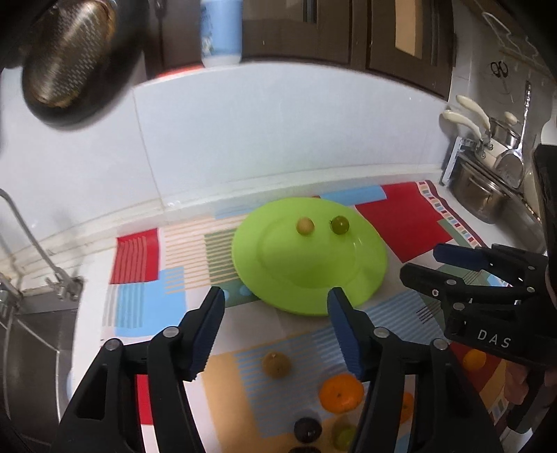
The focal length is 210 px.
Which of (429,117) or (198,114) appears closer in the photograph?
(198,114)

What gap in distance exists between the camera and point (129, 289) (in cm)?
24.5

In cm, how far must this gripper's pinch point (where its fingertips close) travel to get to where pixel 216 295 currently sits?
3.9

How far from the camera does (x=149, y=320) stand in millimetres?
221

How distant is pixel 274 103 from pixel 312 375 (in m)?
0.347

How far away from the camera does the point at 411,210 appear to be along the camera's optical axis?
15.05 inches

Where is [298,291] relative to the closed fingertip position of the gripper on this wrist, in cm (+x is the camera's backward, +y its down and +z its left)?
(-11.9, 3.1, -2.7)

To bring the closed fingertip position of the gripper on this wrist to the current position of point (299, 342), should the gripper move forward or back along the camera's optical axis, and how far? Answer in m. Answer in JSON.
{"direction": "forward", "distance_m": 0.082}

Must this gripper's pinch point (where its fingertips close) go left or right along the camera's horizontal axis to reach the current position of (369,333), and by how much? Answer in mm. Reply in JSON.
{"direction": "right", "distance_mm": 38}

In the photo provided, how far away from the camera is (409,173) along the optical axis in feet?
1.410

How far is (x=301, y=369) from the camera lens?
18.9cm

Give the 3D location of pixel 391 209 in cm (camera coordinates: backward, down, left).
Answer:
(-38.2, -5.5, -23.1)

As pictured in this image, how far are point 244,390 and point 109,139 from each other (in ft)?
1.183

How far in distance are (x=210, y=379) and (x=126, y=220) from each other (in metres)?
0.282

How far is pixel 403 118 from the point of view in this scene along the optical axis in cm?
33.8

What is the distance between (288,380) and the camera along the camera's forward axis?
18.1 centimetres

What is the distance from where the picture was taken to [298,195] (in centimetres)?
37.7

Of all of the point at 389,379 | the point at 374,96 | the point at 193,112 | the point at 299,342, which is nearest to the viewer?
the point at 389,379

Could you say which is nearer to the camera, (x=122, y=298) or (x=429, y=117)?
(x=122, y=298)

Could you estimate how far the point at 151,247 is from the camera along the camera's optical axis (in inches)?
11.88

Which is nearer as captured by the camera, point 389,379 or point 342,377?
point 389,379

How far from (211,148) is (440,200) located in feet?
1.731

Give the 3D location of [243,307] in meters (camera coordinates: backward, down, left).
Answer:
(-0.244, 0.084, 0.038)

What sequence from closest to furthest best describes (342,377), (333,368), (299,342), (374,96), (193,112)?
(342,377)
(333,368)
(299,342)
(193,112)
(374,96)

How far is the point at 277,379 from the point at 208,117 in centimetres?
33.1

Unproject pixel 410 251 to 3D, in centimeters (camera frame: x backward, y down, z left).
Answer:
(-30.6, 2.4, -22.4)

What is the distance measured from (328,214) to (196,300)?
0.798 ft
